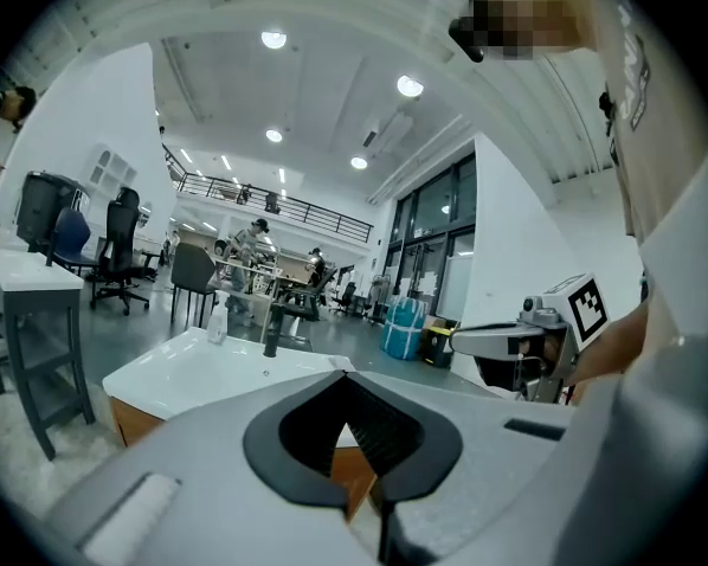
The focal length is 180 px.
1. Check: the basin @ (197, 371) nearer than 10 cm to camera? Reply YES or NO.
NO
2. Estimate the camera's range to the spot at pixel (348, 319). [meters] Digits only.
5.118
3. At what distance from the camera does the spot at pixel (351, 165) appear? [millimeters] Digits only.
5954
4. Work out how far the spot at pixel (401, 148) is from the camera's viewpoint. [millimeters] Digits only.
4782
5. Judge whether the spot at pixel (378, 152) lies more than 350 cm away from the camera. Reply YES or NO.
YES
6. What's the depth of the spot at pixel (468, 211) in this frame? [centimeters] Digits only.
337.3
